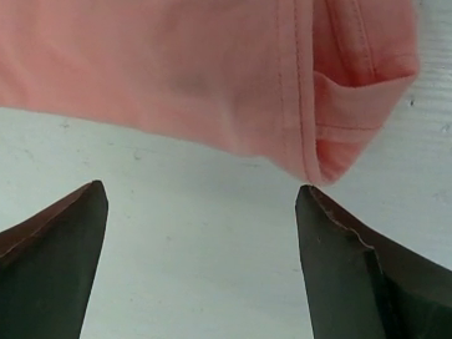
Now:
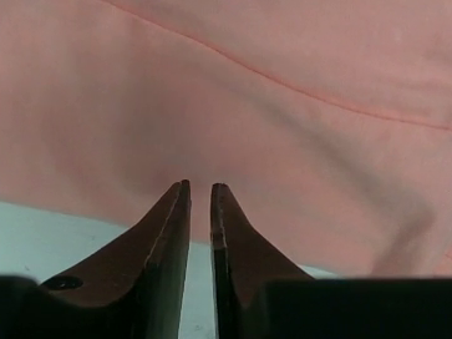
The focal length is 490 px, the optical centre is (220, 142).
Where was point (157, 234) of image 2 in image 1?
on the gripper
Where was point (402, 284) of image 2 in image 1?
on the gripper
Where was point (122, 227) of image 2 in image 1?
on the gripper
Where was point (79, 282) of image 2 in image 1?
on the gripper
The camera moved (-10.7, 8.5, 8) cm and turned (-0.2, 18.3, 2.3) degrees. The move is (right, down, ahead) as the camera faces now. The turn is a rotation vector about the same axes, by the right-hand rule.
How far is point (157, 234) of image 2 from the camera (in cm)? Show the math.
Match in image 1: it moves with the camera, so can't triangulate
Depth: about 10.8 cm
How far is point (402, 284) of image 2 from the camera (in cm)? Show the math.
Match in image 1: it moves with the camera, so can't triangulate
Depth: about 3.5 cm
